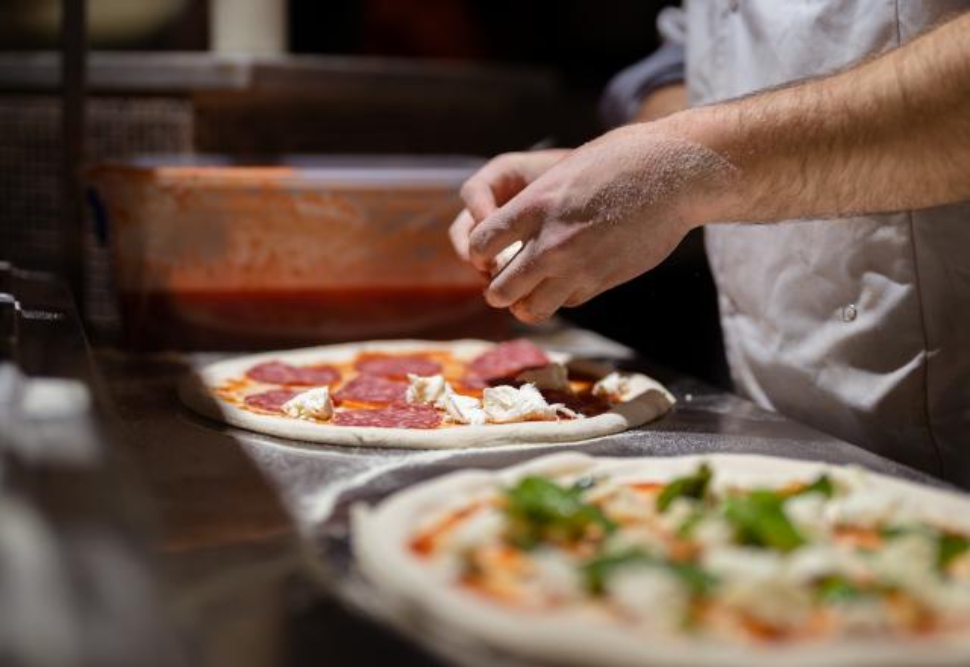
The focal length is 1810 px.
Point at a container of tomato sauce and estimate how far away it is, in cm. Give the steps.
Location: (287, 250)
Opposite edges: (111, 244), (481, 278)
Size in the image = √((481 - 111)² + (278 - 244)²) = 372 px
Physical size ≈ 27.5 cm
Depth = focal length × physical size / size in the image = 1810 × 27.5 / 372 = 133.8 cm
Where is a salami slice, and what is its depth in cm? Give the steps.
Location: (391, 417)
Opposite edges: (334, 417), (440, 416)
Size in the image = √((440 - 334)² + (417 - 416)²) = 106 px
Physical size ≈ 6.4 cm
Depth = focal length × physical size / size in the image = 1810 × 6.4 / 106 = 109.3 cm
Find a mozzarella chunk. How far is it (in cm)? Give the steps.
Location: (519, 405)
Opposite edges: (482, 400), (575, 413)
Size in the image = √((575 - 482)² + (413 - 400)²) = 94 px
Physical size ≈ 5.6 cm
Depth = focal length × physical size / size in the image = 1810 × 5.6 / 94 = 107.8 cm
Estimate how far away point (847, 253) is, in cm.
115.2
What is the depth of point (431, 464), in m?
1.019
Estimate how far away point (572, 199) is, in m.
1.040
